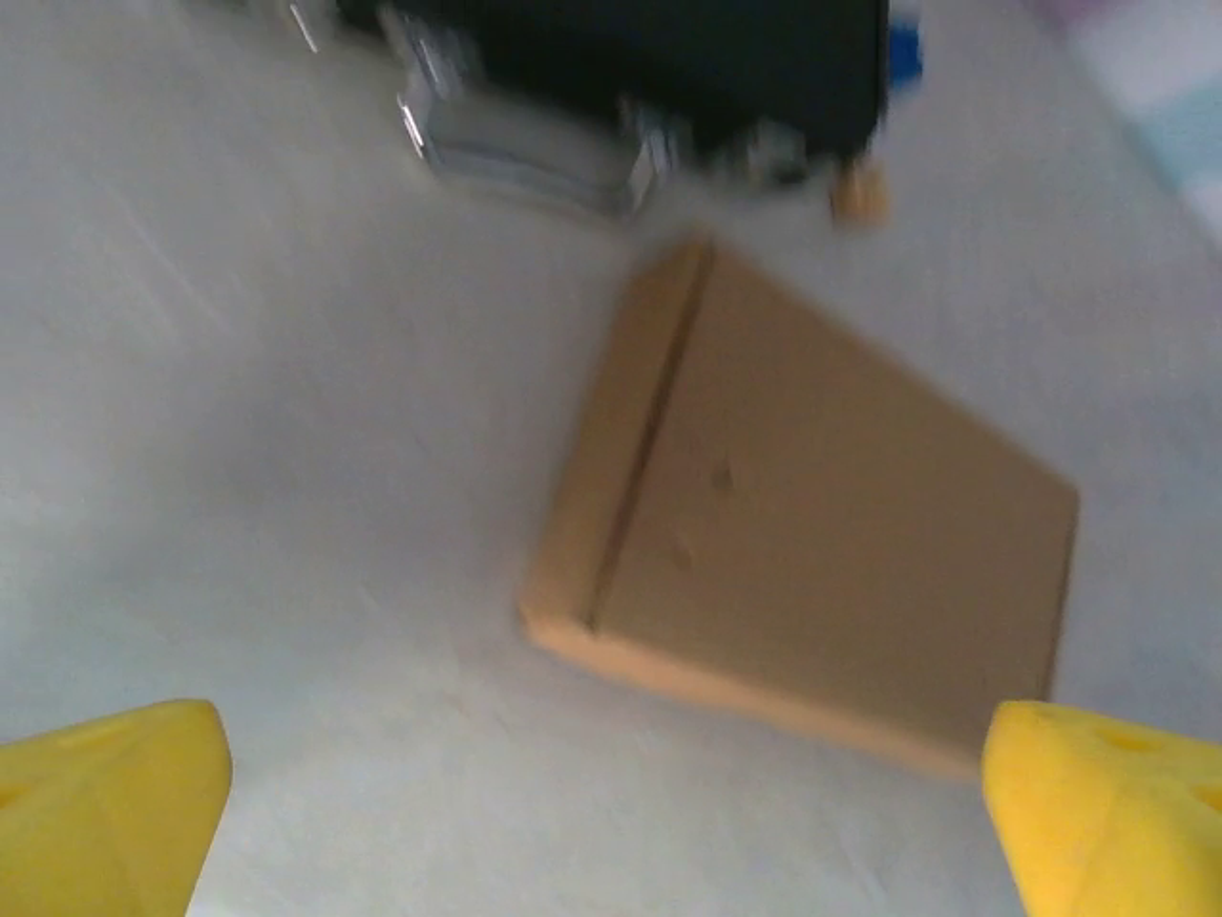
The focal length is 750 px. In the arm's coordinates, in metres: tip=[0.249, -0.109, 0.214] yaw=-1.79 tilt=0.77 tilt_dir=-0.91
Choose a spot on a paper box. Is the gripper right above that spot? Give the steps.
Paper box: pixel (821, 535)
Where the gripper would land: (301, 617)
Offset right in the picture ≈ 0.188 m
Offset up in the picture ≈ 0.027 m
Picture right, in the arm's axes = (cos(yaw), sin(yaw)) = (cos(-1.79), sin(-1.79)) = (-0.217, -0.976)
Picture up, in the arm's axes = (-sin(yaw), cos(yaw)) = (0.976, -0.217)
Move = offset right × picture right + offset up × picture up = 0.188 × (-0.217, -0.976) + 0.027 × (0.976, -0.217) = (-0.014, -0.189) m
Goal = tip + move = (0.249, -0.109) + (-0.014, -0.189) = (0.235, -0.298) m
Length of the move = √((-0.014)² + (-0.189)²) = 0.190 m
Lined up (within 0.02 m)? 0.190 ≥ 0.02, so no
